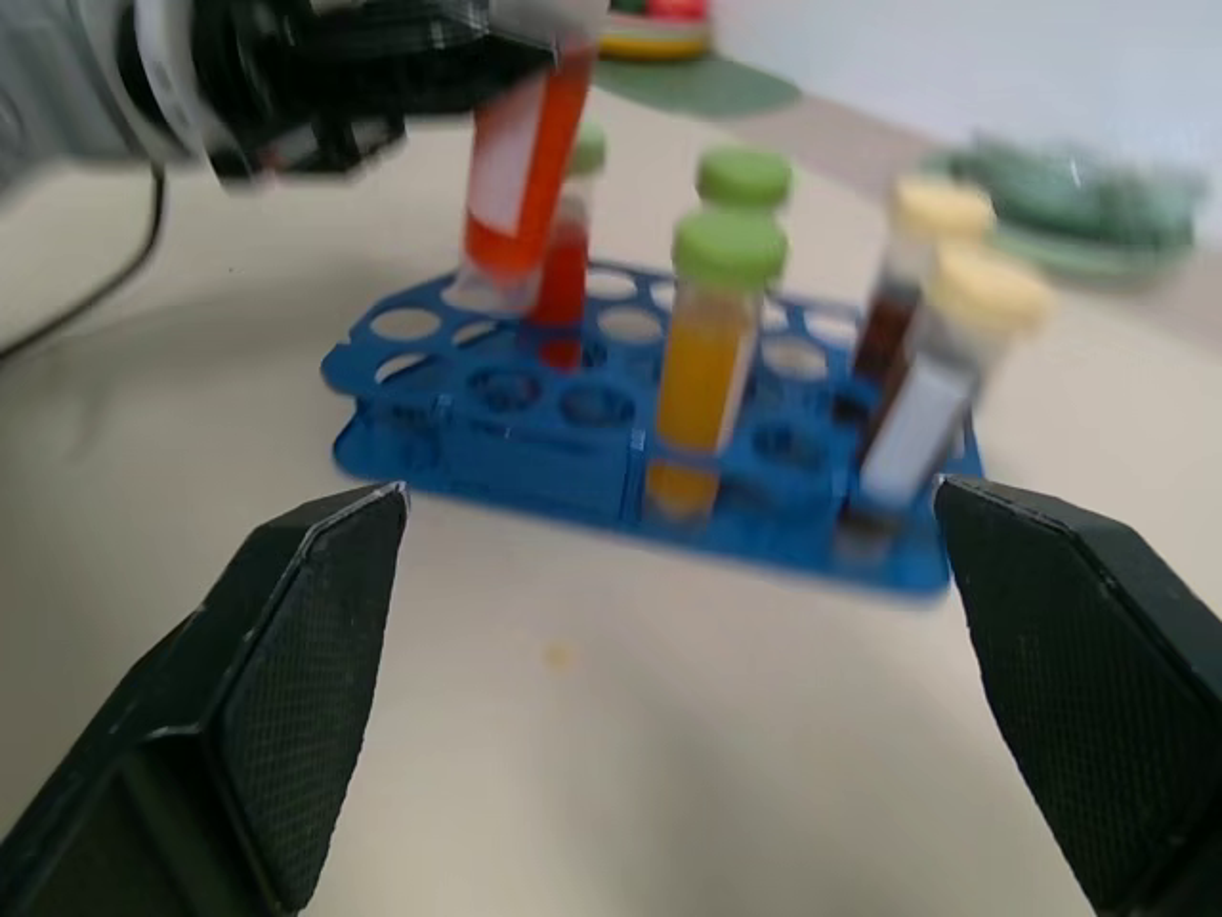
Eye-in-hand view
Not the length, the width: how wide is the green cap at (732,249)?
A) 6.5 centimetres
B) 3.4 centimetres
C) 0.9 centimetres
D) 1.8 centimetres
B
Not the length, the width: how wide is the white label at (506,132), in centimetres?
2.0 centimetres.
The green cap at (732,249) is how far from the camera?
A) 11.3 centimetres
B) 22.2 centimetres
B
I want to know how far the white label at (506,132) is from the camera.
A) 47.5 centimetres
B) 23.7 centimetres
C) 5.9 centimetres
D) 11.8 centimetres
B
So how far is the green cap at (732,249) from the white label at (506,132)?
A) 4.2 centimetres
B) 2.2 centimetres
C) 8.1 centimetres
C
